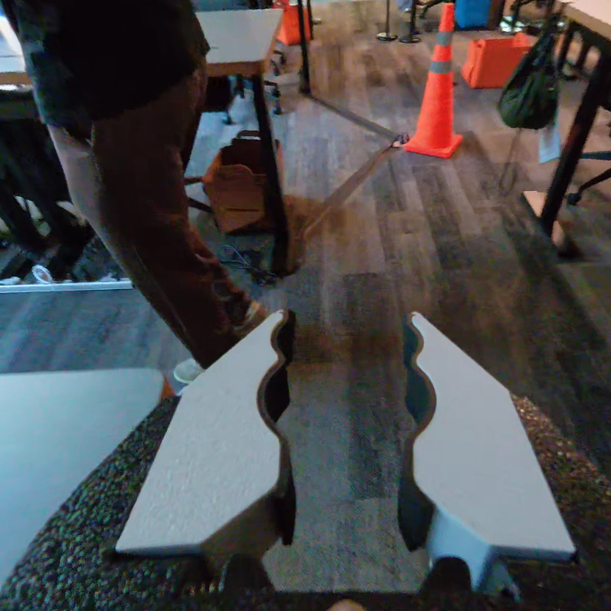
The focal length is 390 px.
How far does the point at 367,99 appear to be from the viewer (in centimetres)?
340.2

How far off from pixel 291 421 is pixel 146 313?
2.735 ft

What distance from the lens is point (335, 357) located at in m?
1.42

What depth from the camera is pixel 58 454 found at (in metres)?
0.39

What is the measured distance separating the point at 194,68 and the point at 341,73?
3.63m

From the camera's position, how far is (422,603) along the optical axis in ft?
0.15

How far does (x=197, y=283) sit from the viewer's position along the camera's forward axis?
1074mm

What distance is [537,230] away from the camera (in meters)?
1.87

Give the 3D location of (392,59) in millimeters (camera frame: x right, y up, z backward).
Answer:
(902, 2400, -4194)

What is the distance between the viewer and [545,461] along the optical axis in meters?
0.07

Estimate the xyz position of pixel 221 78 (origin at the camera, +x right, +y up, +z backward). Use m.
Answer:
(-0.242, 0.679, -1.351)

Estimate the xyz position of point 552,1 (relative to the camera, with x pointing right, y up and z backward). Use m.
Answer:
(2.680, 3.202, -4.391)

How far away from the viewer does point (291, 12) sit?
4756 mm

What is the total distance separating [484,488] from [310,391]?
128.9 centimetres

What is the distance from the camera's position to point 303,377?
1377 millimetres

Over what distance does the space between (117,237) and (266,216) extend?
1085 mm
